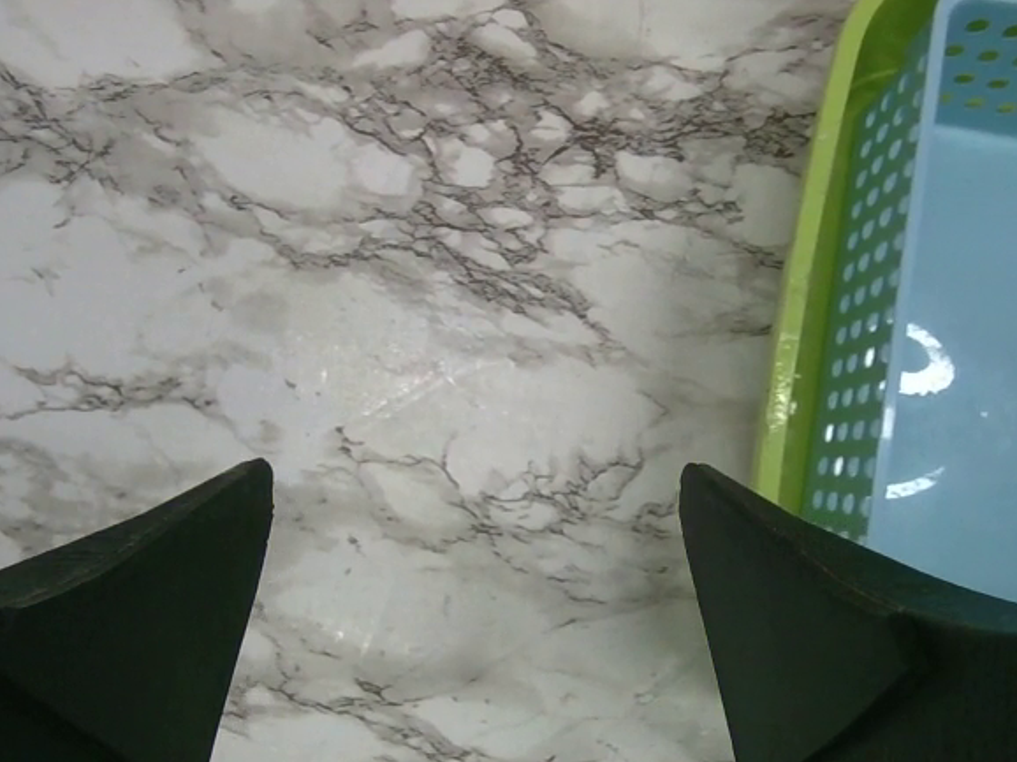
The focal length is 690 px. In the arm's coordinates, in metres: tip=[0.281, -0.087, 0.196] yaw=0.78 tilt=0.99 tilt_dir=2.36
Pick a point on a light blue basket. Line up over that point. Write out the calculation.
Light blue basket: pixel (935, 467)
Going straight down, the gripper lands at: (495, 476)
Offset right in the image ≈ 0.213 m
Offset up in the image ≈ 0.005 m
Image right, in the arm's axes = (cos(yaw), sin(yaw)) = (cos(0.78), sin(0.78)) = (0.711, 0.703)
Image up, in the arm's axes = (-sin(yaw), cos(yaw)) = (-0.703, 0.711)
Move = offset right · image right + offset up · image up = 0.213 · (0.711, 0.703) + 0.005 · (-0.703, 0.711) = (0.148, 0.153) m
Goal = tip + move = (0.281, -0.087) + (0.148, 0.153) = (0.429, 0.066) m
Length of the move = √(0.148² + 0.153²) = 0.213 m
Lined up to begin with (within 0.02 m)? 0.213 ≥ 0.02, so no
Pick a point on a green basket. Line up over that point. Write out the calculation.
Green basket: pixel (884, 23)
Going straight down, the gripper lands at: (495, 476)
Offset right in the image ≈ 0.165 m
Offset up in the image ≈ 0.190 m
Image right, in the arm's axes = (cos(yaw), sin(yaw)) = (cos(0.78), sin(0.78)) = (0.711, 0.703)
Image up, in the arm's axes = (-sin(yaw), cos(yaw)) = (-0.703, 0.711)
Move = offset right · image right + offset up · image up = 0.165 · (0.711, 0.703) + 0.190 · (-0.703, 0.711) = (-0.016, 0.251) m
Goal = tip + move = (0.281, -0.087) + (-0.016, 0.251) = (0.265, 0.164) m
Length of the move = √((-0.016)² + 0.251²) = 0.252 m
Lined up to begin with (within 0.02 m)? 0.252 ≥ 0.02, so no
